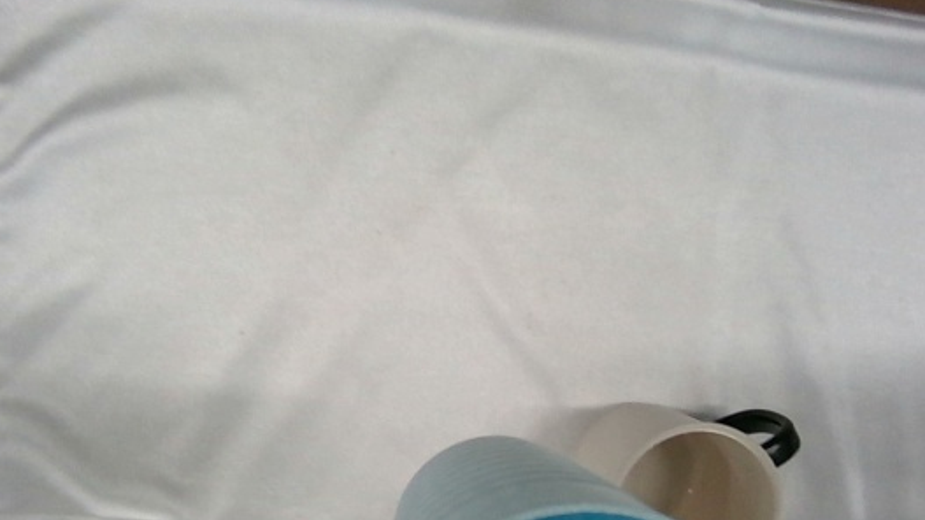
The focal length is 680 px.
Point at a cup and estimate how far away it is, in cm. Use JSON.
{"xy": [704, 475], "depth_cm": 42.3}
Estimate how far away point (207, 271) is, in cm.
40.6
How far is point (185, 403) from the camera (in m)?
0.413
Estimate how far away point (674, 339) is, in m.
0.428
